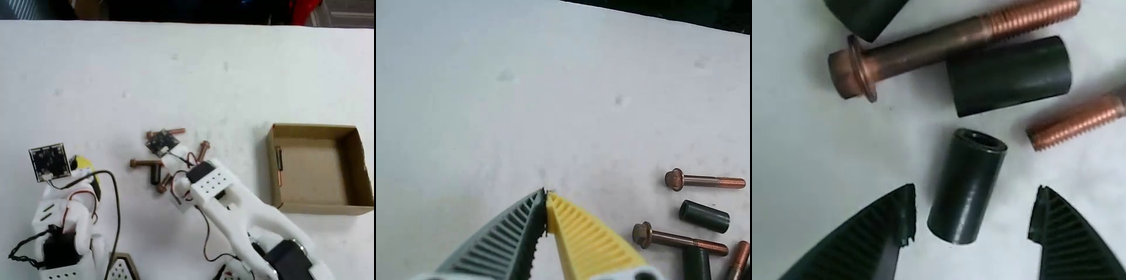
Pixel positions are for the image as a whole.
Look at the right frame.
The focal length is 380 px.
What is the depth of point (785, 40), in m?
0.123
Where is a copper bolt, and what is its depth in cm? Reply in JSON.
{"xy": [947, 41], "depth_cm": 11.7}
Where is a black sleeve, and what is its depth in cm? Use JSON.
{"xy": [965, 186], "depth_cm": 12.6}
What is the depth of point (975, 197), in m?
0.128
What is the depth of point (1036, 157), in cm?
13.5
